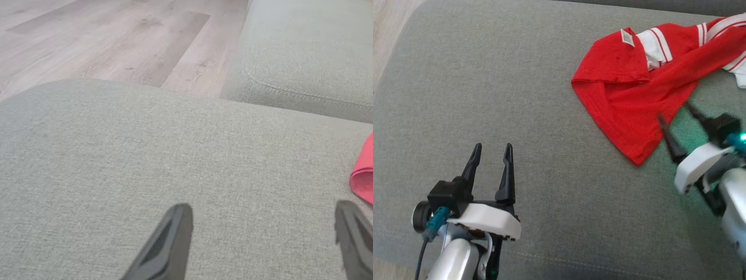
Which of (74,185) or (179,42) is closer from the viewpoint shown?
(74,185)

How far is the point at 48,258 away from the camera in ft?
0.75

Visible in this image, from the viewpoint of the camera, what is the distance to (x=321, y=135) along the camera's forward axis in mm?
377

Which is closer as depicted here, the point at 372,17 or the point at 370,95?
the point at 370,95

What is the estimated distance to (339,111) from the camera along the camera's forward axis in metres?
0.58

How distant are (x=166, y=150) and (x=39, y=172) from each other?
9.9 centimetres

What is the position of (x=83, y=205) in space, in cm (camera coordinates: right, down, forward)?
(-7.0, 4.6, 26.6)

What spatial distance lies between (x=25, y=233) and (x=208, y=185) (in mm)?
127

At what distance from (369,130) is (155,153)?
257 millimetres

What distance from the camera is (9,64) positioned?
1434mm

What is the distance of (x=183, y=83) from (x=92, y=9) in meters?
1.03

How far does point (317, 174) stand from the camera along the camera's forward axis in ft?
0.99

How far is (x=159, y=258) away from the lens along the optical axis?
85 millimetres

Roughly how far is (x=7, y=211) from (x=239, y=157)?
0.18 meters

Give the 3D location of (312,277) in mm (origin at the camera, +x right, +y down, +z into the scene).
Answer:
(78, 86, 209)

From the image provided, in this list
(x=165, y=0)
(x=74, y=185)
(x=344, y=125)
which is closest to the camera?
(x=74, y=185)

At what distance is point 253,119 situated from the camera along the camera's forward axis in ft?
1.33

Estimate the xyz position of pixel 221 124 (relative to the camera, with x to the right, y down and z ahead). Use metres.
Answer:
(0.037, -0.016, 0.384)

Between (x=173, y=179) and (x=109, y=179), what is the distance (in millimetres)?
48

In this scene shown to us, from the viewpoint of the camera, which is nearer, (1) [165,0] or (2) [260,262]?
(2) [260,262]

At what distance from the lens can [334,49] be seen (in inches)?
28.00

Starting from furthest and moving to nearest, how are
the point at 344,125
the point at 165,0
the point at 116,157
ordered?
the point at 165,0
the point at 344,125
the point at 116,157

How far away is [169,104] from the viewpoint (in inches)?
16.98
